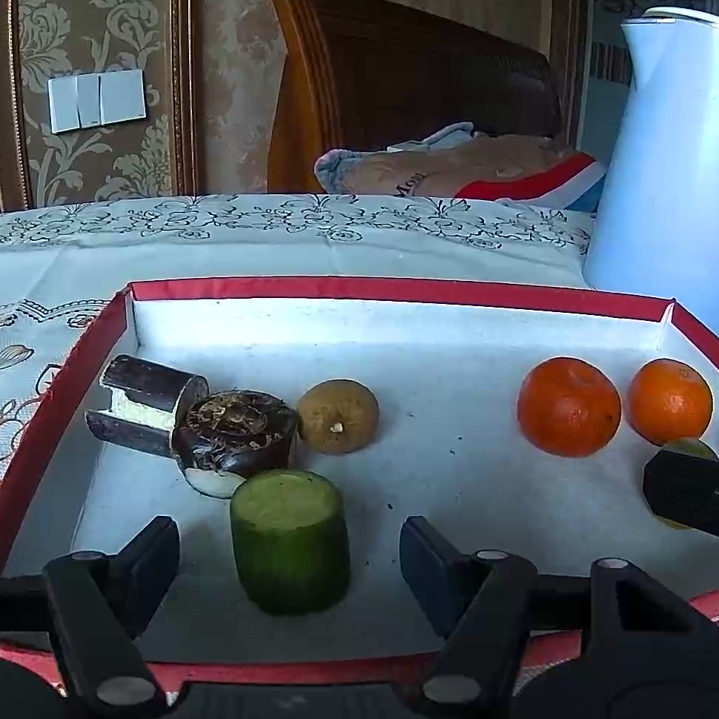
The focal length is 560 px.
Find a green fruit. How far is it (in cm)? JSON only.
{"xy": [289, 531], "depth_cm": 14.1}
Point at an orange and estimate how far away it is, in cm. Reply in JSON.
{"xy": [569, 408], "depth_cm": 19.4}
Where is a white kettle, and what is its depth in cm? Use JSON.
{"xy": [693, 217], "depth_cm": 28.4}
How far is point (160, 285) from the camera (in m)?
0.259
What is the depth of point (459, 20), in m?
1.496
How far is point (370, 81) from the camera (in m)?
1.129
